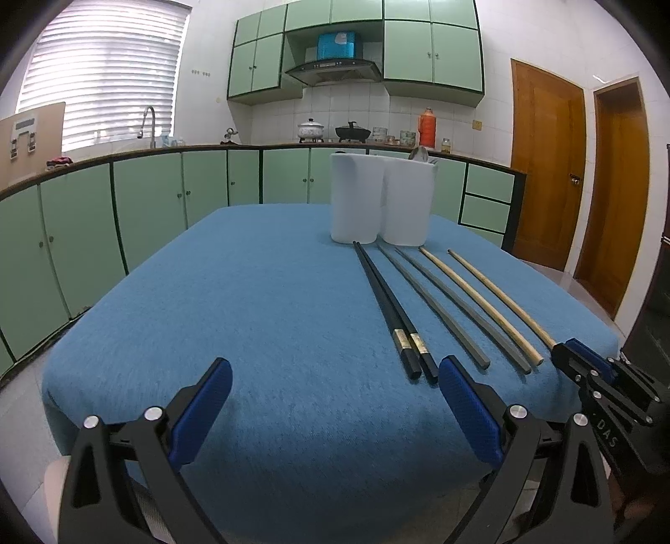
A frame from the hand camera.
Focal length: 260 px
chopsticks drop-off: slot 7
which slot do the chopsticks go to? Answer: slot 7
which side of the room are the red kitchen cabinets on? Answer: The kitchen cabinets are green, not red, and they run along the left and back walls.
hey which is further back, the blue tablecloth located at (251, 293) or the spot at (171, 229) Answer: The spot at (171, 229)
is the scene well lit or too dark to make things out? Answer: well lit
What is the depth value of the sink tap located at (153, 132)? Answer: 125 centimeters
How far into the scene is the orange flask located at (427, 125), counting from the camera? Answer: 150 centimeters
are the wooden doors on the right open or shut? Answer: Both wooden doors look shut.
